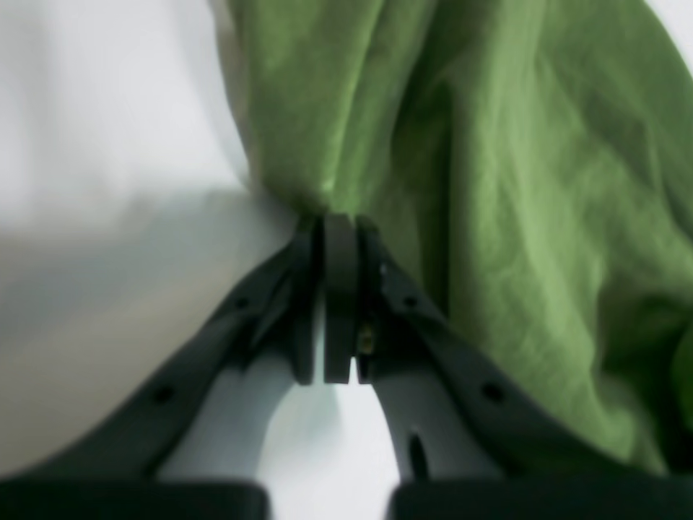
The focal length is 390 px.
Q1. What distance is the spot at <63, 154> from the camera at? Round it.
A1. Approx. 12 centimetres

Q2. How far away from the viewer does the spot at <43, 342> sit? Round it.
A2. Approx. 10 centimetres

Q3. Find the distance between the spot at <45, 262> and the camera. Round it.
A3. Approx. 11 centimetres

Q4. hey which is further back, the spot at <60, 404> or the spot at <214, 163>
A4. The spot at <214, 163>

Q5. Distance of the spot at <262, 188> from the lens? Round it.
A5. Approx. 14 centimetres

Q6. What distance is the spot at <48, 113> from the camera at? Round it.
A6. Approx. 12 centimetres

